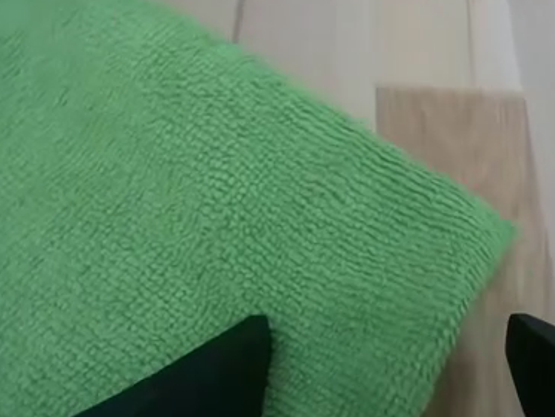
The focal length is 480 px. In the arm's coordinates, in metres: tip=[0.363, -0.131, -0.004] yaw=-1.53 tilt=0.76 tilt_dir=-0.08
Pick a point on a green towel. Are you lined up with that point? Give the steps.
Green towel: pixel (122, 195)
Where the gripper would land if it went straight down: (384, 338)
Offset right in the image: about -0.065 m
Offset up in the image: about 0.035 m
Image right, in the arm's axes = (cos(yaw), sin(yaw)) = (cos(-1.53), sin(-1.53)) = (0.041, -0.999)
Image up, in the arm's axes = (-sin(yaw), cos(yaw)) = (0.999, 0.041)
Move = offset right * image right + offset up * image up = -0.065 * (0.041, -0.999) + 0.035 * (0.999, 0.041) = (0.032, 0.066) m
Target = tip + move = (0.363, -0.131) + (0.032, 0.066) = (0.395, -0.065) m
Length of the move = sqrt(0.032^2 + 0.066^2) = 0.073 m
Lined up (within 0.02 m)? 0.073 >= 0.02, so no
